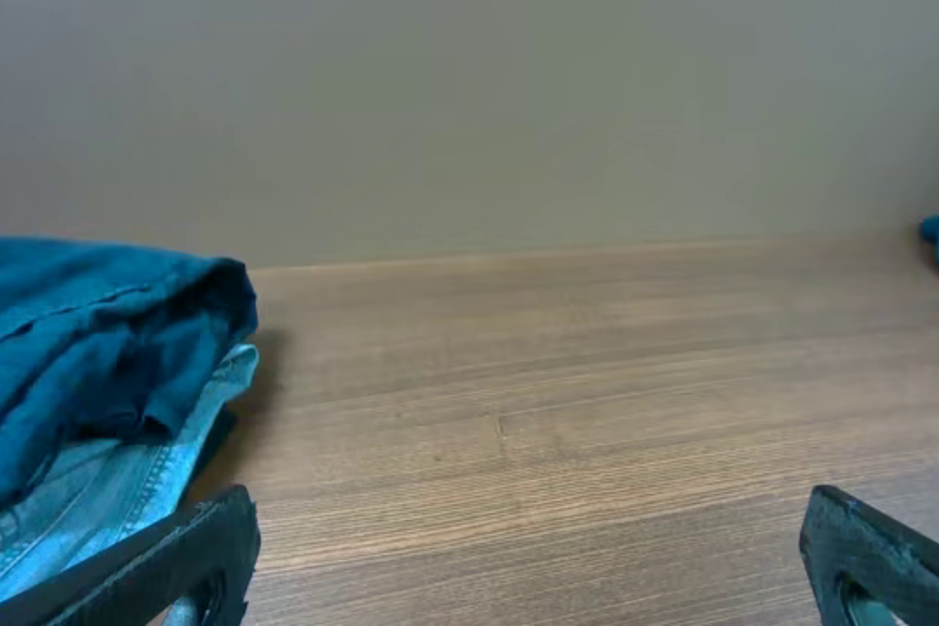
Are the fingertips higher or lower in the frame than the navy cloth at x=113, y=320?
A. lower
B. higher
A. lower
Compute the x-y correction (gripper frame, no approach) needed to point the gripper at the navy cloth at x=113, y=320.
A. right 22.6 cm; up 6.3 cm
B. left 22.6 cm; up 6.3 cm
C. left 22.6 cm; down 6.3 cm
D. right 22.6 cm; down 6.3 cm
C. left 22.6 cm; down 6.3 cm
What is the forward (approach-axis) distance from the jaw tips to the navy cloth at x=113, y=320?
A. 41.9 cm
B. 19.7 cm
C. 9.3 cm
B. 19.7 cm
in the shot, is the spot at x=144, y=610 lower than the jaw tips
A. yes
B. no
A. yes
